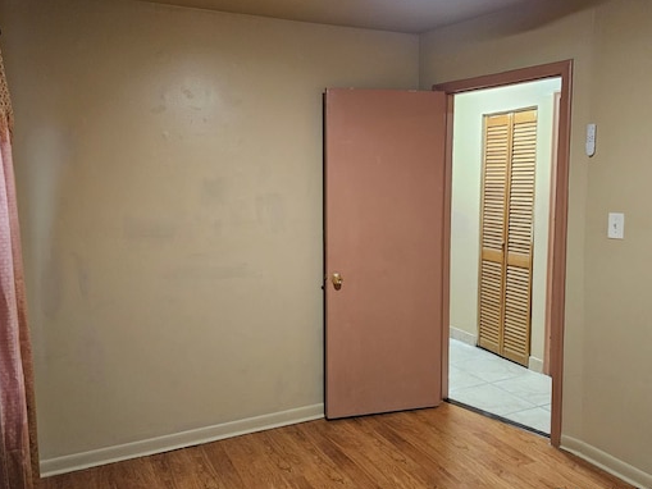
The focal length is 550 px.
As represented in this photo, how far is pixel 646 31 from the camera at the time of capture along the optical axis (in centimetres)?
240

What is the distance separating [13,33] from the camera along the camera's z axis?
2.56 metres

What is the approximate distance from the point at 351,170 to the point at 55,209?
1.57 m

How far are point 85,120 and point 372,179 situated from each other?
61.6 inches

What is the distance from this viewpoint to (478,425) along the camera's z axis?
3.26 metres

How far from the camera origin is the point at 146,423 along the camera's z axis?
3.00m

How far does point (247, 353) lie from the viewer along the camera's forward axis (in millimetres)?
3210

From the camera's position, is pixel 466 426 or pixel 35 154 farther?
pixel 466 426

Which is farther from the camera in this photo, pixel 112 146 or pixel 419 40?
pixel 419 40

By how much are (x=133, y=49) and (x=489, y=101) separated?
2849 mm

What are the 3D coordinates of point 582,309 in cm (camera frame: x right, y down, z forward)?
(130, 33, 279)

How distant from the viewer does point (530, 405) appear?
3563mm

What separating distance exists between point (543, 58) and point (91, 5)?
228cm

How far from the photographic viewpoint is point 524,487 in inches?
102

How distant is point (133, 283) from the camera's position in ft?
9.53

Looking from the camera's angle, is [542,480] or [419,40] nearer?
[542,480]

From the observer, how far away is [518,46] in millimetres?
2955

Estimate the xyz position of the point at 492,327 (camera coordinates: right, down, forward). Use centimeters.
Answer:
(139, 69, 460)

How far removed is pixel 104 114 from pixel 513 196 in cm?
299

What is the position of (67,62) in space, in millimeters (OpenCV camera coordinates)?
(-1242, -877, 2667)

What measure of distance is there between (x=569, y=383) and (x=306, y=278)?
155 cm
